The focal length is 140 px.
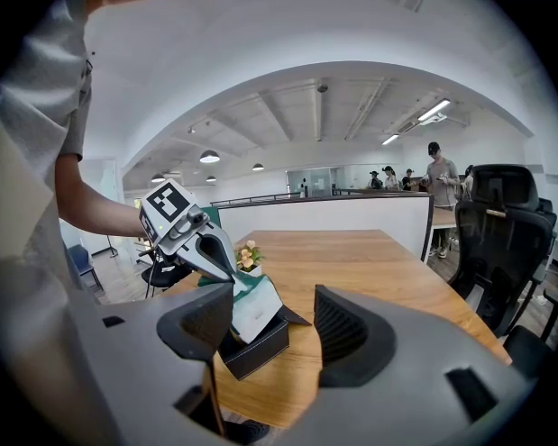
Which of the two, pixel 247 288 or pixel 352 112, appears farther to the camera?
pixel 352 112

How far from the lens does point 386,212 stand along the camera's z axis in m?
0.85

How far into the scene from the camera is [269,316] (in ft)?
0.61

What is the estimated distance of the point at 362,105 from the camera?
290.0cm

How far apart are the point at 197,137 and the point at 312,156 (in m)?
4.90

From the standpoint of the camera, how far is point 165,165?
4.61 meters

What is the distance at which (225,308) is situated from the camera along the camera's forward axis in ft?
0.28

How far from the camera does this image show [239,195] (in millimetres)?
7097

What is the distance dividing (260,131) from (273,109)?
4.368 feet

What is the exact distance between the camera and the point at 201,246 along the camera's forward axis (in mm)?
236

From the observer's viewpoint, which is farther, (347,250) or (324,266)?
(347,250)

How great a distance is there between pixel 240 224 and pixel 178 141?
483.8 centimetres

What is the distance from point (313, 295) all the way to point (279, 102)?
4738 mm

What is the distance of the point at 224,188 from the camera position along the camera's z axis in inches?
283.46

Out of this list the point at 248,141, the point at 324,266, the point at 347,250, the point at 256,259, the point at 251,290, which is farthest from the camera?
the point at 248,141

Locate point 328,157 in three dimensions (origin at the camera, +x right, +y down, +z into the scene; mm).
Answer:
(2315, -3050, 5756)

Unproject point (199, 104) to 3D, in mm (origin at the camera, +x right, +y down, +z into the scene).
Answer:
(-909, -1350, 1117)

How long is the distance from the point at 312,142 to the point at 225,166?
465.9cm

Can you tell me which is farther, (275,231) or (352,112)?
(352,112)

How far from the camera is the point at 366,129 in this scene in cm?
440.6

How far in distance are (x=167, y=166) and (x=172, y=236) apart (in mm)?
6993

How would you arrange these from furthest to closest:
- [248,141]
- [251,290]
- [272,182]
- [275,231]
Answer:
[272,182] → [248,141] → [275,231] → [251,290]

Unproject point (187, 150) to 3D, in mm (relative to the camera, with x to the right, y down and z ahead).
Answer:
(-3761, -2969, 4514)
